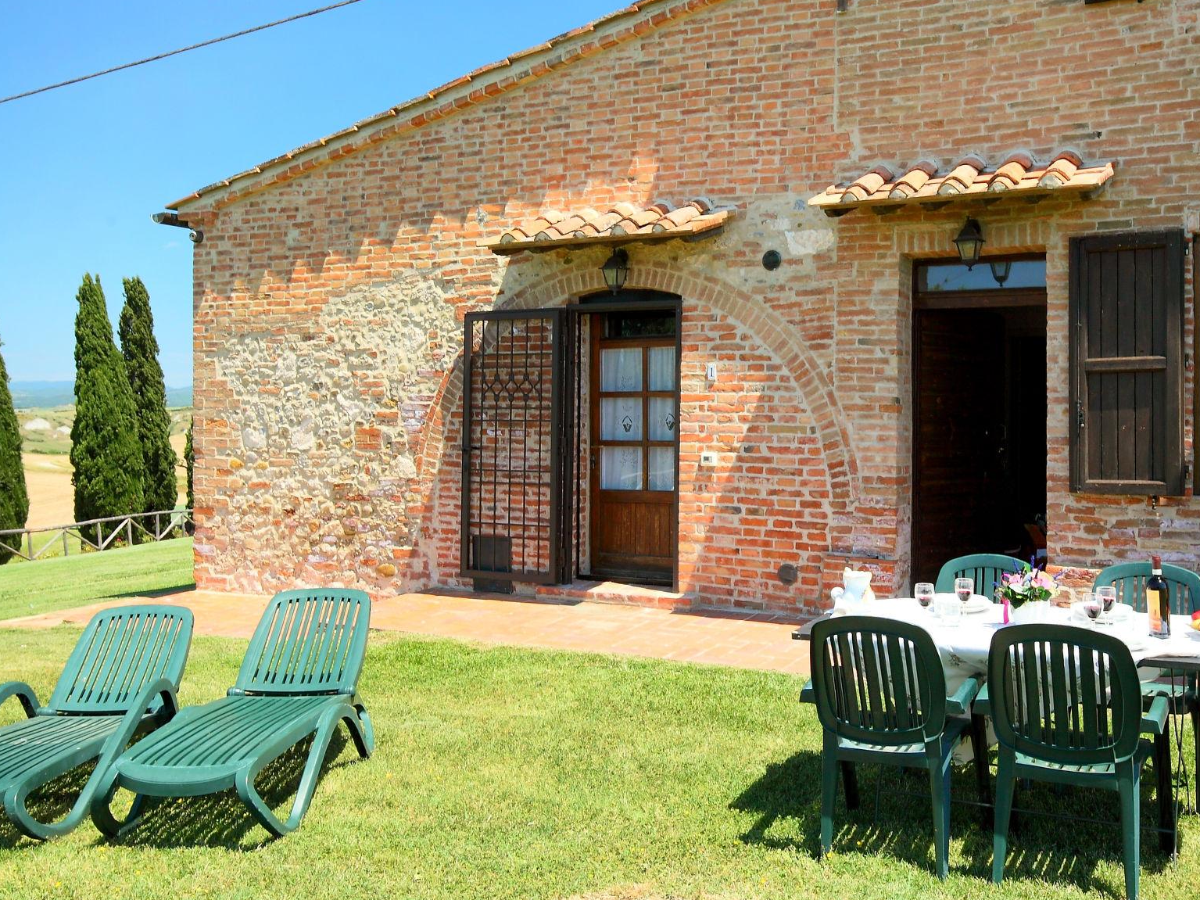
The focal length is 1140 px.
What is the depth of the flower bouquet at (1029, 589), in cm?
485.2
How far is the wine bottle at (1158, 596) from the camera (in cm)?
445.7
